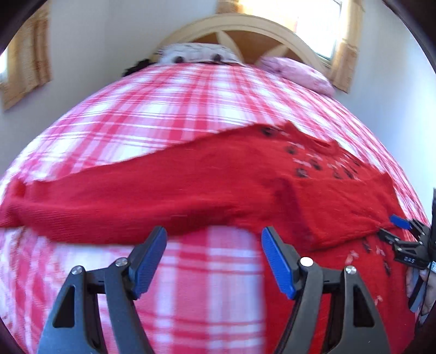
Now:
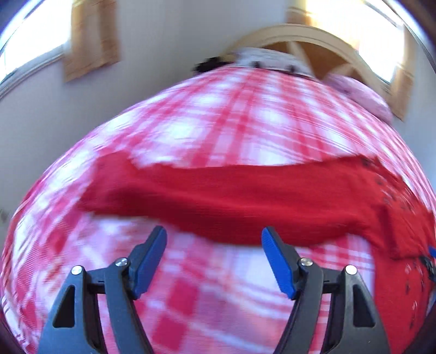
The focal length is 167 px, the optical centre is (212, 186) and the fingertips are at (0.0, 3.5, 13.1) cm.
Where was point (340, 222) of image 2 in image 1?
[181, 210]
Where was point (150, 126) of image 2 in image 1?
[46, 146]
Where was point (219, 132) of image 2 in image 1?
[92, 138]
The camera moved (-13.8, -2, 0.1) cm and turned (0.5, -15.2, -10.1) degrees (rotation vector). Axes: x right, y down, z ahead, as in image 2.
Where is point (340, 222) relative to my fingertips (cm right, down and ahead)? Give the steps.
Match in image 1: (181, 210)
Lens distortion: too large to triangulate
Estimated depth ≈ 14.9 cm
Right of the camera ≈ 14.9 cm
Down from the camera ≈ 4.3 cm
Offset = (right, down, depth) − fingertips = (14.9, 4.3, 14.9) − (0.0, 3.5, 13.1) = (14.9, 0.8, 1.8) cm
Between the fingers? no
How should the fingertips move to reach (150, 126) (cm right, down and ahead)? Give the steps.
Match in image 1: (46, 146)
Lens distortion: too large to triangulate
Estimated depth ≈ 28.0 cm
Right of the camera ≈ -11.5 cm
Down from the camera ≈ -11.1 cm
Offset = (right, down, depth) − fingertips = (-11.5, -11.1, 28.0) − (0.0, 3.5, 13.1) = (-11.5, -14.6, 14.9) cm
Between the fingers? no
